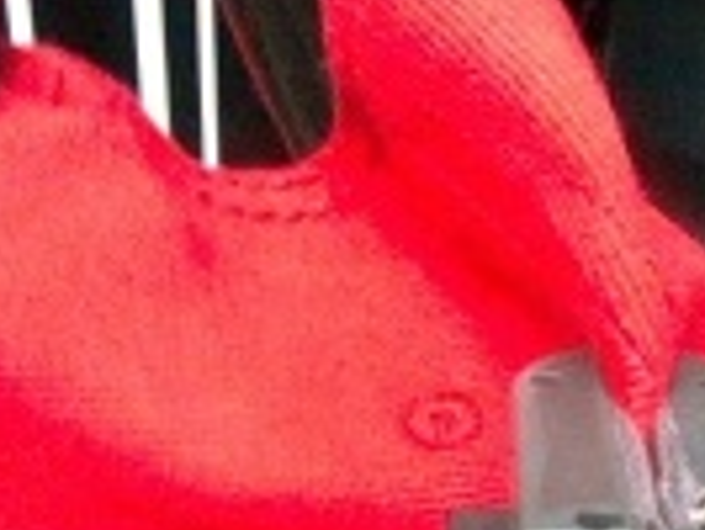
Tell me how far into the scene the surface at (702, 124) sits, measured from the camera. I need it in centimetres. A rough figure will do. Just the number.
160
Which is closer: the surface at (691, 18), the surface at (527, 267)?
surface at (527, 267)
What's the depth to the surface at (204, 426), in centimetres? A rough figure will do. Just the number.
13
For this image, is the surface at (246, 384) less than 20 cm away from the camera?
Yes
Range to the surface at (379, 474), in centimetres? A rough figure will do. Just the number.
11
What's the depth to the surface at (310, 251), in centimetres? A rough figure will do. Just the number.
13
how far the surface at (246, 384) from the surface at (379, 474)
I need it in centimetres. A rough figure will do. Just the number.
2
